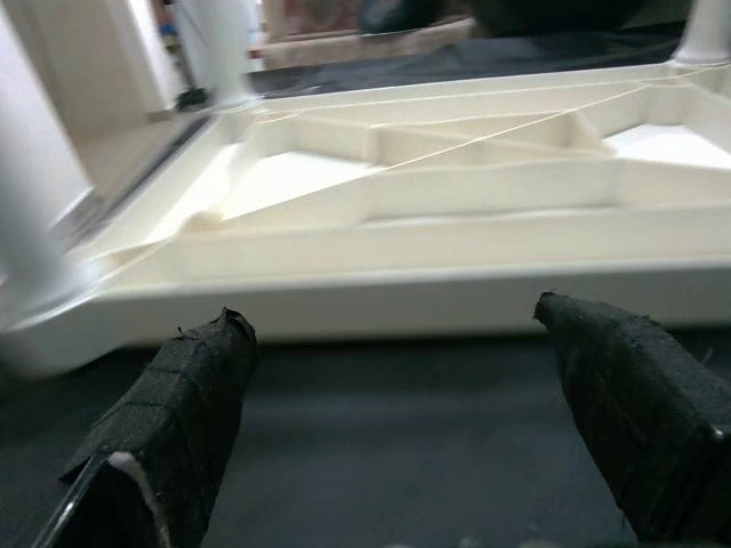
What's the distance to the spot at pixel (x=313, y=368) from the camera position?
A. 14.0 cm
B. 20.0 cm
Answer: B
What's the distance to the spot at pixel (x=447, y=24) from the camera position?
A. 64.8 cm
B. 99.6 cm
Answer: B
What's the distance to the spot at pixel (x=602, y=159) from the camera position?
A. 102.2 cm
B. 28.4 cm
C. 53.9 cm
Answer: B
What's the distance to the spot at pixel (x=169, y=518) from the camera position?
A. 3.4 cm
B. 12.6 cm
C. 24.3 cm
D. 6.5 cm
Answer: D
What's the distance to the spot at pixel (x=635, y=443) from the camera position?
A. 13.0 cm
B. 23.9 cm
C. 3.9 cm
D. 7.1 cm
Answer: D
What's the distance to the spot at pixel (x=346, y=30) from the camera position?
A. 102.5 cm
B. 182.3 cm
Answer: A
